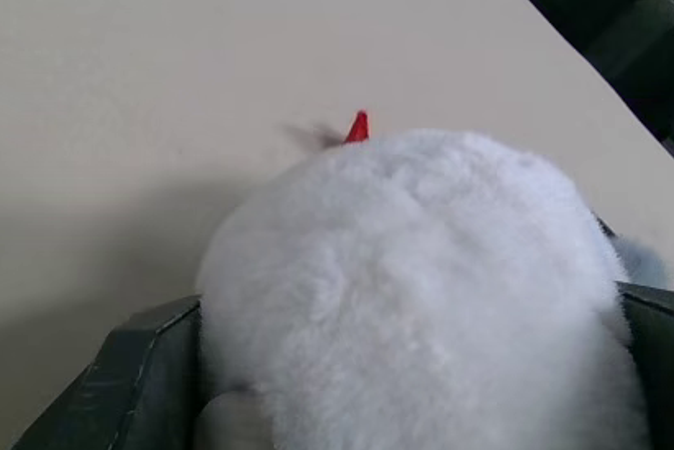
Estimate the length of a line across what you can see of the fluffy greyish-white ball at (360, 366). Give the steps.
True span ≈ 5.8 cm
Opposite edges: (205, 365), (634, 368)
Span in the image = √((634 − 205)² + (368 − 365)²) = 429 px
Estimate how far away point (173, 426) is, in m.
0.079
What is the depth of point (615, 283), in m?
0.101
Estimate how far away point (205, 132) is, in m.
0.165
